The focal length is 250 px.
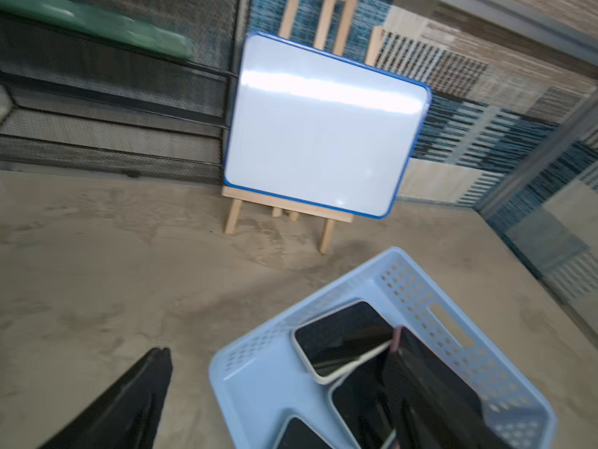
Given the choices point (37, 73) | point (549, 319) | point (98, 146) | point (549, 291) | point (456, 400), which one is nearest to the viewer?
point (456, 400)

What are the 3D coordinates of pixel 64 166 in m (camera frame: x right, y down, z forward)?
(-0.415, -0.096, 0.410)

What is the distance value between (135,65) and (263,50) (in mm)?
195

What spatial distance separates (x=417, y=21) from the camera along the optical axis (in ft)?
1.324

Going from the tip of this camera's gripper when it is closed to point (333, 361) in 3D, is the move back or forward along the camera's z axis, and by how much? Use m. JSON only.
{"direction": "forward", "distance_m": 0.234}

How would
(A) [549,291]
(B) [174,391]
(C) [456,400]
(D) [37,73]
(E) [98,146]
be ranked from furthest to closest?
(A) [549,291] → (E) [98,146] → (D) [37,73] → (B) [174,391] → (C) [456,400]

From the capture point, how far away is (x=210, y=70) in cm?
37.5

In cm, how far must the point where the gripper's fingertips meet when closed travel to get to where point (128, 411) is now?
5.0

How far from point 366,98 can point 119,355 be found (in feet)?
1.460

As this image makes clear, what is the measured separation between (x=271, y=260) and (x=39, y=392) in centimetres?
30.1

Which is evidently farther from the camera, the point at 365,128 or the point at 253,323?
the point at 365,128

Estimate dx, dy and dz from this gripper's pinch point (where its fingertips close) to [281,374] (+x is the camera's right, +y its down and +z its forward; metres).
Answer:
(-0.016, 0.129, 0.224)

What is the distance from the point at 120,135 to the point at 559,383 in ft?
2.740

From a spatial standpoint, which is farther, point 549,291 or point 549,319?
point 549,291

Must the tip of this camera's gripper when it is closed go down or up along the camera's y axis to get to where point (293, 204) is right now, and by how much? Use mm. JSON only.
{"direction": "up", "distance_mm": 79}

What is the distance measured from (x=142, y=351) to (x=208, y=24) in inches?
16.07

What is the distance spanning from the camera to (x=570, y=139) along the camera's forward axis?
629mm

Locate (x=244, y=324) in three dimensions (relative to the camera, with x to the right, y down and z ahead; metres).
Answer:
(-0.078, 0.129, 0.347)

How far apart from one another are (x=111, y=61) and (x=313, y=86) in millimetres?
295

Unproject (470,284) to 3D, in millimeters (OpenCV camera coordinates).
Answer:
(349, 114, 546)

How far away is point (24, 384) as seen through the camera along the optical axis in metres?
0.235

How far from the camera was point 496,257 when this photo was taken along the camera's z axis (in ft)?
2.101

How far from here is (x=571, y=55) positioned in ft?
1.653

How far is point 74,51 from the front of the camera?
32.3 centimetres

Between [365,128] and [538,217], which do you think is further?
[538,217]

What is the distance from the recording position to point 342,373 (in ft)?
1.054

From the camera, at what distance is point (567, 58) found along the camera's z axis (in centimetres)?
50.7
